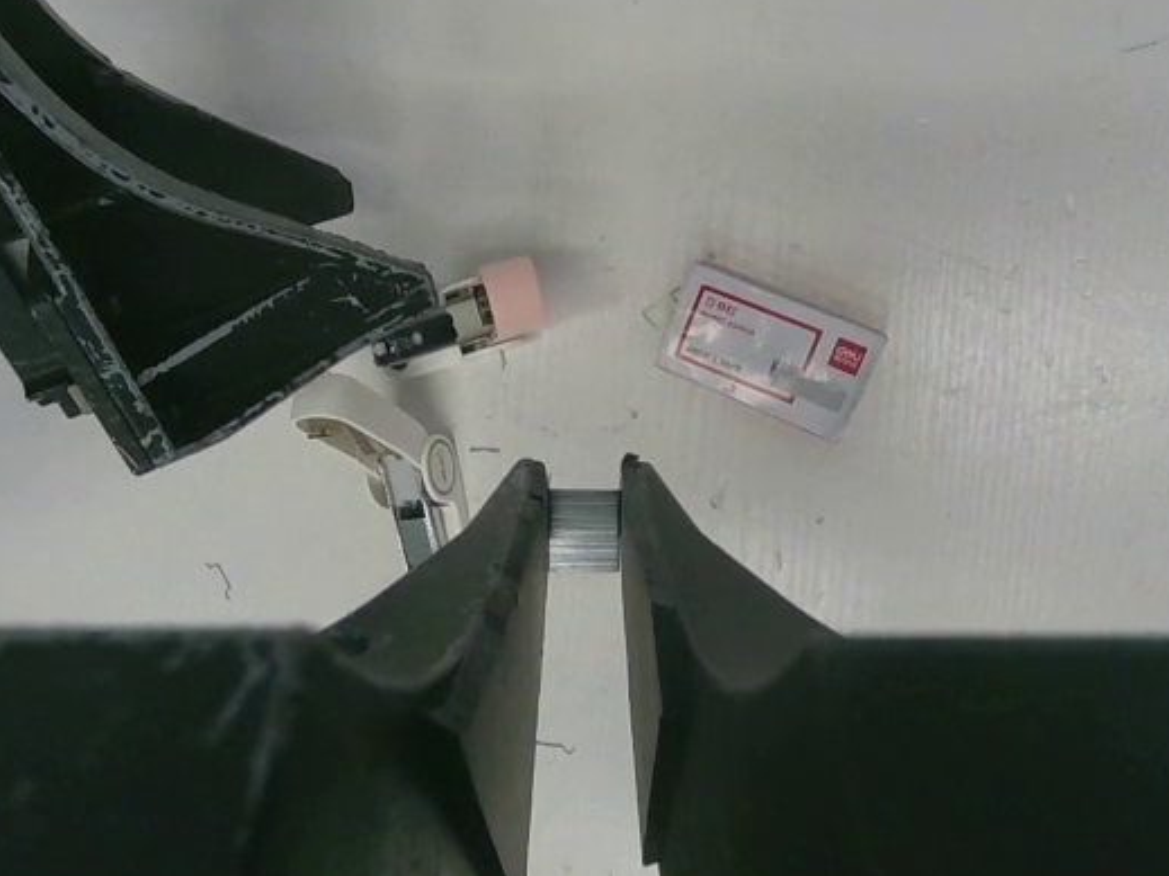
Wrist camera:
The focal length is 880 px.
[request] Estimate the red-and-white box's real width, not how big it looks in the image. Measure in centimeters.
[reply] 3.7 centimetres
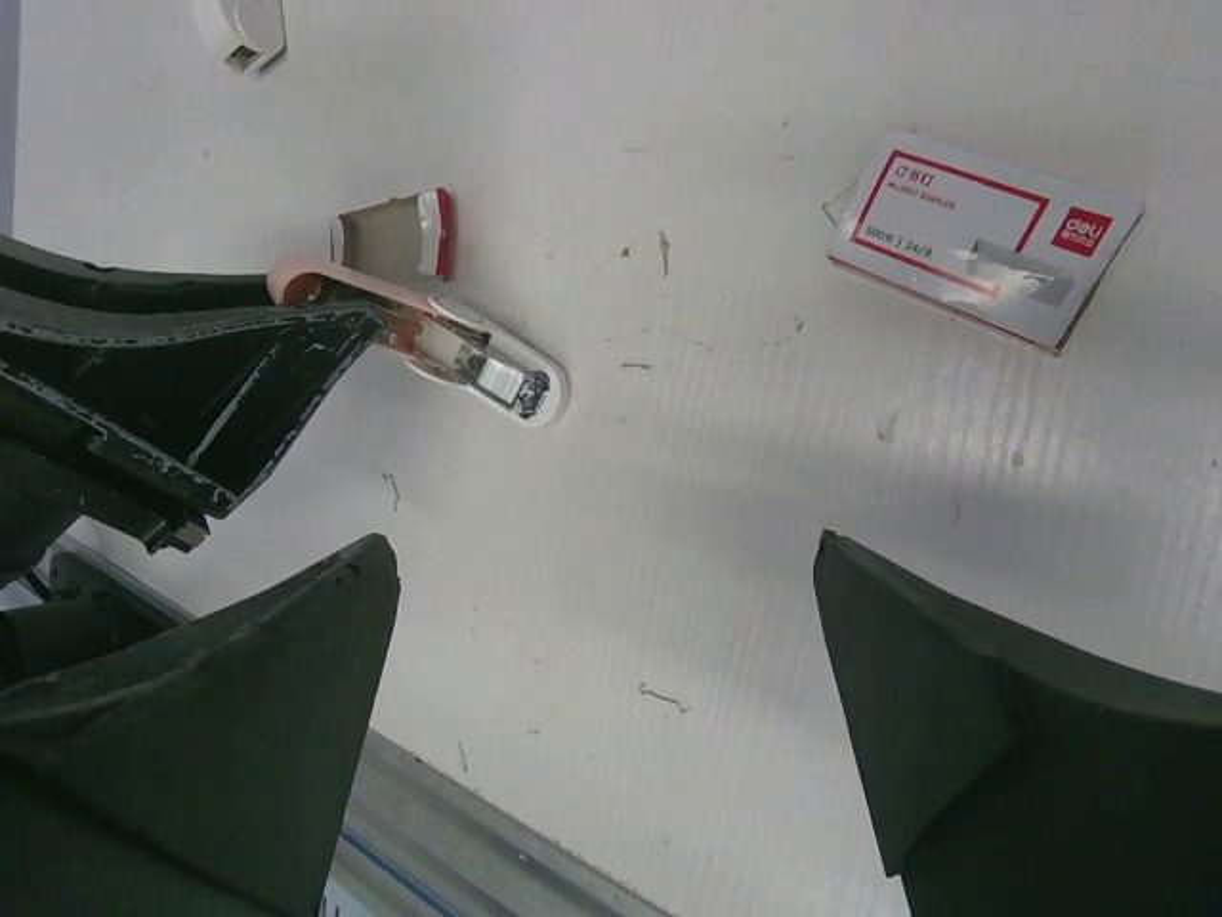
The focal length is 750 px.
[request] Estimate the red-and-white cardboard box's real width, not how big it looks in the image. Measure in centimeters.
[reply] 3.9 centimetres
